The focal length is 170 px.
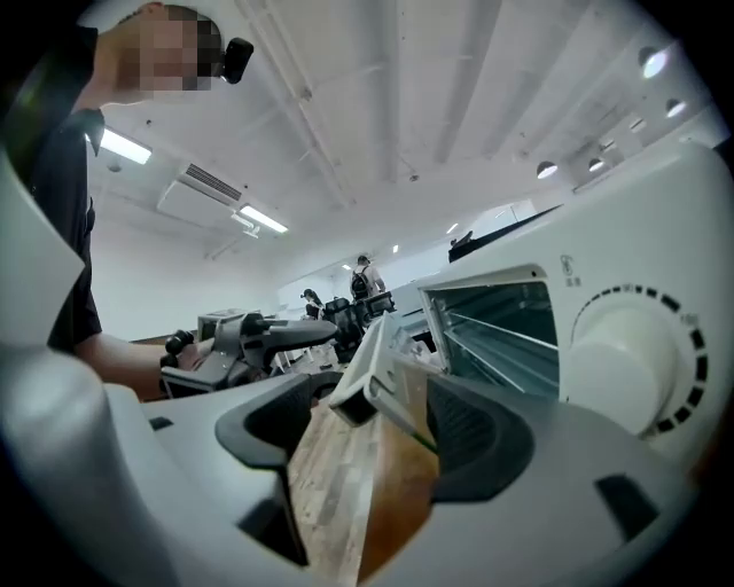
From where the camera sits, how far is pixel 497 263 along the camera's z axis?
0.281ft

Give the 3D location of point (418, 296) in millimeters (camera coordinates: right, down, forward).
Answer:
(425, 49, 1408)

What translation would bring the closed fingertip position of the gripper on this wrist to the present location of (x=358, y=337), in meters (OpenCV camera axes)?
(-0.112, 0.588, 2.188)

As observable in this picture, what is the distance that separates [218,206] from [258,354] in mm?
2686

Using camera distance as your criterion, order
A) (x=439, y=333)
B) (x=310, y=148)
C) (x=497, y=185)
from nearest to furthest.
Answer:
(x=439, y=333), (x=310, y=148), (x=497, y=185)

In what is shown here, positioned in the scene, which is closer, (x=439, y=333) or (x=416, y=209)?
(x=439, y=333)

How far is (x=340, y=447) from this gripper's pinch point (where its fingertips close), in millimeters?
1476

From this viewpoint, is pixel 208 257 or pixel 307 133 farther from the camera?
pixel 208 257

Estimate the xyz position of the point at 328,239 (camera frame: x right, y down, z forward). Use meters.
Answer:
(-0.965, -1.289, 4.167)

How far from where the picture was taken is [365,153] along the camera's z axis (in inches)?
106.54

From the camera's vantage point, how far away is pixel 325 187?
3168 millimetres

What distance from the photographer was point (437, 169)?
3707mm

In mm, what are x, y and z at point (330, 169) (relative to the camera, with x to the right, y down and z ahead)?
(-630, -2110, 2609)

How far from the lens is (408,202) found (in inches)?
154.29

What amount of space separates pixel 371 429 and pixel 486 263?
60.57 inches

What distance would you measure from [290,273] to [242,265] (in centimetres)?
122.0

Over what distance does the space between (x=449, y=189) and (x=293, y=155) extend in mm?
3603

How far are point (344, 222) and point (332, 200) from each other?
2.155 ft

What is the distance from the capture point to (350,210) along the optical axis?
4.09m

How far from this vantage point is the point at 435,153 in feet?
10.32

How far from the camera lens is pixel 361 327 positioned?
7.713 feet

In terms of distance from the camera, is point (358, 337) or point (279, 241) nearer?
point (358, 337)

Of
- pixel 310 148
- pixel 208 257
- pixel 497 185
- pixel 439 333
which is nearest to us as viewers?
pixel 439 333

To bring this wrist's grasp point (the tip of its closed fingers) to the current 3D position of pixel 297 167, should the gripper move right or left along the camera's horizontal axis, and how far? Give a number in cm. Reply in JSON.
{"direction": "left", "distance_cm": 115.5}

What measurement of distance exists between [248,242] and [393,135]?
3.81 m

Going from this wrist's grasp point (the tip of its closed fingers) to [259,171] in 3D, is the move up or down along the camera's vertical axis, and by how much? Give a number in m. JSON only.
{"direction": "up", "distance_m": 1.924}

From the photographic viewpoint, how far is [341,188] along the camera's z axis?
3.22 m
